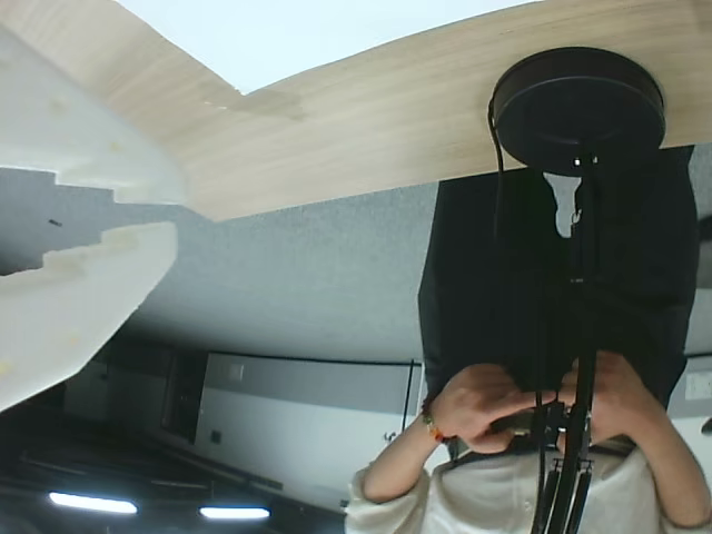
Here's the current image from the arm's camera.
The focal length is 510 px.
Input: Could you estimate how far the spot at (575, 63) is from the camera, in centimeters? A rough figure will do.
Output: 25 cm
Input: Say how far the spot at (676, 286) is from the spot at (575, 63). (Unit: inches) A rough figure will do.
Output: 13 in
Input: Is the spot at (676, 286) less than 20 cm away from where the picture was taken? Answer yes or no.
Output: No
